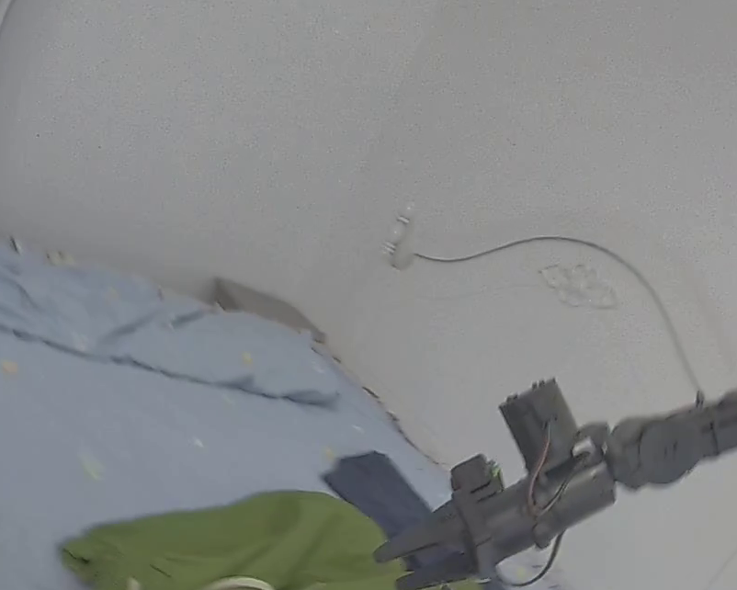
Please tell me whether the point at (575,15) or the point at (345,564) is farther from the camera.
The point at (575,15)

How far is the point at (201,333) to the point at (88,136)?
105cm

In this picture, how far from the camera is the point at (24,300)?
69cm

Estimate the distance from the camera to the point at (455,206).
155cm

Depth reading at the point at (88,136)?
150cm

